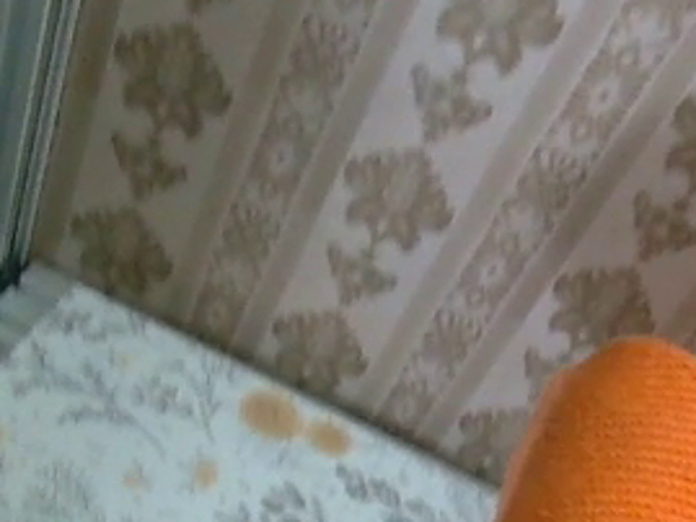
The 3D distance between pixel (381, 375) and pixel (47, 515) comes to 23.0 centimeters.
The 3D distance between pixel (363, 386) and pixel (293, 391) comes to 5.1 centimeters.
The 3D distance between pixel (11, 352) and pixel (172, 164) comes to 14.5 centimeters.
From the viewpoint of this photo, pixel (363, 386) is 69.8 centimeters away.
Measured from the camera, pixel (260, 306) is 68.5 centimeters away.
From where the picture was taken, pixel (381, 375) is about 68.9 centimeters away.
